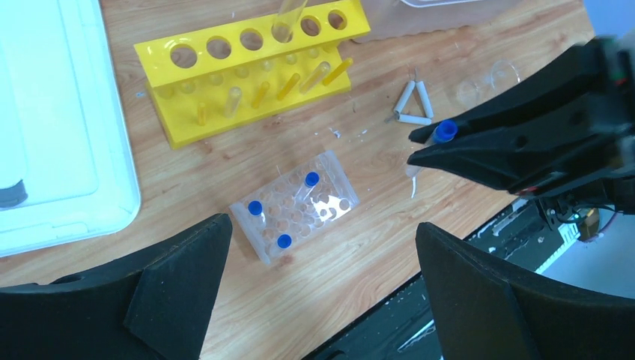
Moving the white lid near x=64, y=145 away from the photo's centre by pushing: which side is the pusher on, left or right? Answer: Right.
If a curtain were drawn across the photo starting from the left edge, would the yellow tube rack near x=195, y=95 be hidden before the centre is? Answer: Yes.
Pulling the yellow tube rack near x=195, y=95 to centre it in the picture: is the leading edge its left or right side? Answer: Right.
To move the white lid toward the middle of the image, do I slide it right or left? Answer: Right.
